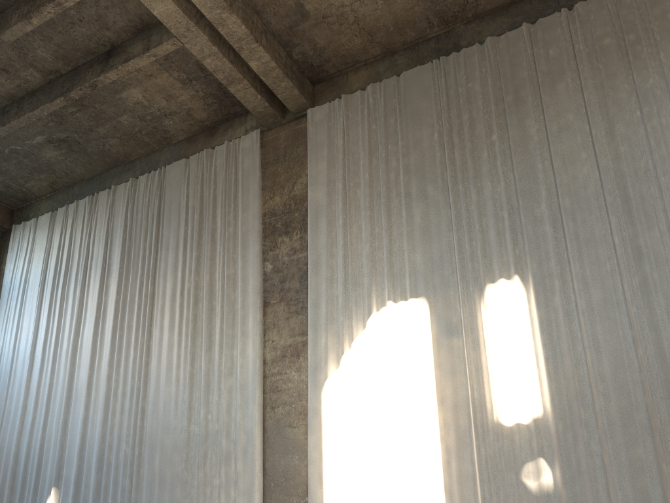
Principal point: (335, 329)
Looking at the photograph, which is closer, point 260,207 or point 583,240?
point 583,240

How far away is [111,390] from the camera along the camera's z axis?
11413 mm

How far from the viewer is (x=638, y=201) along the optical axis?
7608 mm

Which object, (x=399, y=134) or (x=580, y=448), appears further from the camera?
(x=399, y=134)

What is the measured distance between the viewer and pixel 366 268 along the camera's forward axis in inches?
364

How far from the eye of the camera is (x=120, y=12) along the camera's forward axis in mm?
9576

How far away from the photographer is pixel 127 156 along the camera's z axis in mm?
13244

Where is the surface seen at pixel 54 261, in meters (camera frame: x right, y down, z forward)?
(-6.53, -1.57, 13.39)

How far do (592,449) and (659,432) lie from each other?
0.76m

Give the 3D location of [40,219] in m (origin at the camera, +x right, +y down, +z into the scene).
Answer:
(-7.27, -2.71, 14.21)

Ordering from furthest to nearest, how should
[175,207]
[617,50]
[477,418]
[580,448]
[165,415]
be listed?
[175,207] → [165,415] → [617,50] → [477,418] → [580,448]

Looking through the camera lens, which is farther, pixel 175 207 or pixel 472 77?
pixel 175 207

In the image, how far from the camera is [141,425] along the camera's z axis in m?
10.7

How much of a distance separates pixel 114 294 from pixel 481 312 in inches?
306

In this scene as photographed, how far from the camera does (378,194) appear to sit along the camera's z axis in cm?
966

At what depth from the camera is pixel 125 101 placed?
37.8 feet

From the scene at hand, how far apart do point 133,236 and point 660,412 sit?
1026 cm

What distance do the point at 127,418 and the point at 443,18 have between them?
914 cm

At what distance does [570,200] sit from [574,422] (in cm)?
308

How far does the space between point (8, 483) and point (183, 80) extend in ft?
29.1

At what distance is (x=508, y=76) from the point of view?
905 centimetres

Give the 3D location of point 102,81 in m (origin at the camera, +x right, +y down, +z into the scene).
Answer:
(-4.16, -4.43, 10.28)

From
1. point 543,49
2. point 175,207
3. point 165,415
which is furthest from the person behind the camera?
point 175,207
